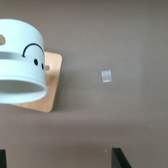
Measured from the fingertips, the cup at [10, 67] is 104 mm away.
